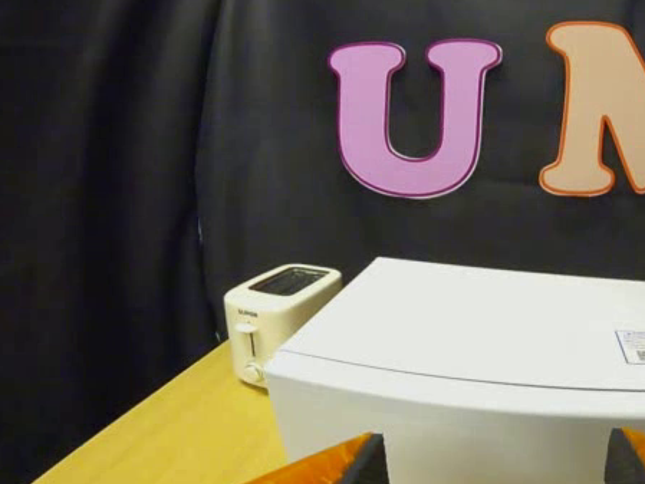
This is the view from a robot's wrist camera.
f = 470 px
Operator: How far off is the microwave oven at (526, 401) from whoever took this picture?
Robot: Around 24.2 centimetres.
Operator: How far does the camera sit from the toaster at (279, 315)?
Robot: Around 64.3 centimetres.
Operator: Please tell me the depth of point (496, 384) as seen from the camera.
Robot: Around 26.3 centimetres.
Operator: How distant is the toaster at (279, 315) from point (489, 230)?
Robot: Around 35.7 centimetres.
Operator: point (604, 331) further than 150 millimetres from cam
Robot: Yes.
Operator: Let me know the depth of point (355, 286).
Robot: Around 44.1 centimetres.
